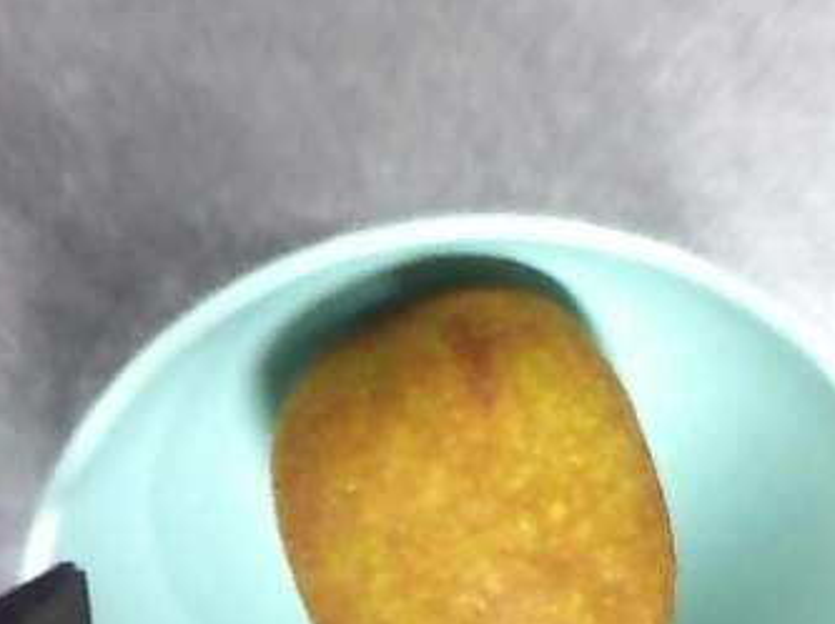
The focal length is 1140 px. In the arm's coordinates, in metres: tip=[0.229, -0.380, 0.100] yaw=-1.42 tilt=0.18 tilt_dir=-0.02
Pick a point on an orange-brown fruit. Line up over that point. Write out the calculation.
Orange-brown fruit: at (472, 499)
Going straight down, the gripper lands at: (515, 487)
Error right in the picture ≈ -0.006 m
Error up in the picture ≈ -0.001 m
Picture right, in the arm's axes = (cos(yaw), sin(yaw)) = (cos(-1.42), sin(-1.42)) = (0.150, -0.989)
Picture up, in the arm's axes = (-sin(yaw), cos(yaw)) = (0.989, 0.150)
Move = error right * picture right + error up * picture up = -0.006 * (0.150, -0.989) + (-0.001) * (0.989, 0.150) = (-0.002, 0.006) m
Target = tip + move = (0.229, -0.380) + (-0.002, 0.006) = (0.227, -0.374) m
Distance to move = sqrt((-0.002)^2 + 0.006^2) = 0.006 m
Lined up before the move (within 0.02 m)? 0.006 < 0.02, so yes
